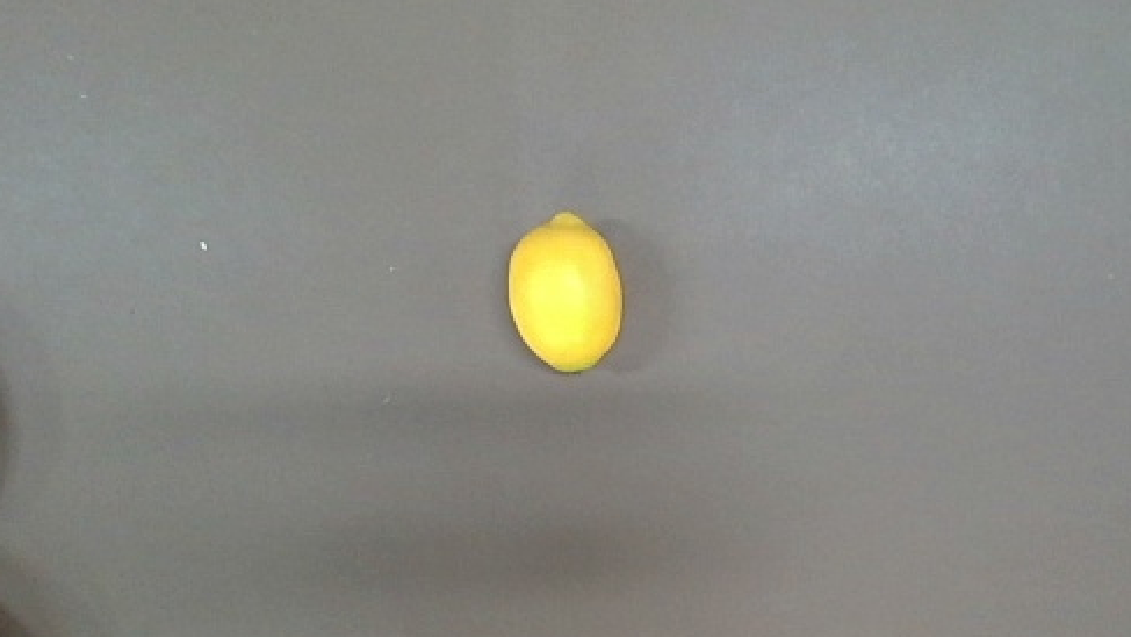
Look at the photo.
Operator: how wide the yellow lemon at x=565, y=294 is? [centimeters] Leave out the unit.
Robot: 6.6
